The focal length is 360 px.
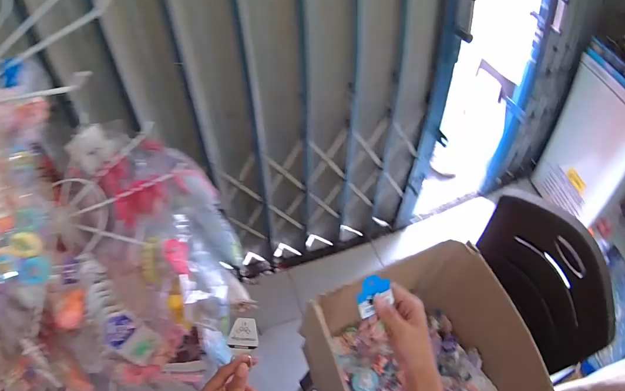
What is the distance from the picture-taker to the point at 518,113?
1363 millimetres

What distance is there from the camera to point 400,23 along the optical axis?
0.878m

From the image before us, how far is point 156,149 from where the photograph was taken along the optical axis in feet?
1.666

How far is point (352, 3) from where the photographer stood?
802mm

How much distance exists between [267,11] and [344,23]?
197 mm

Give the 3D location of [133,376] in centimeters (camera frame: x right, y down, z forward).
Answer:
(-21.4, 24.1, 38.5)

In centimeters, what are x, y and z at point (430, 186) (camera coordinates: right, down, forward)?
(63.1, -3.8, 184.6)

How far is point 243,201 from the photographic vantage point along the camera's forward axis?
1156mm

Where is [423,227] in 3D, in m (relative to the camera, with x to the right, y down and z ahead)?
(0.514, 0.148, 1.602)

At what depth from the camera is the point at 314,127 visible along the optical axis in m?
1.032

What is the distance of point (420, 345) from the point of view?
1.184 feet

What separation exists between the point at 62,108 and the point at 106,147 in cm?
32.2

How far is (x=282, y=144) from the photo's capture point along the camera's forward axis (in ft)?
3.438

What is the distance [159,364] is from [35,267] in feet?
0.959

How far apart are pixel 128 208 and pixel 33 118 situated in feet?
0.653

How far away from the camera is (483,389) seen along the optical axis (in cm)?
67.0

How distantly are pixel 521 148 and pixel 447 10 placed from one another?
3.246 ft
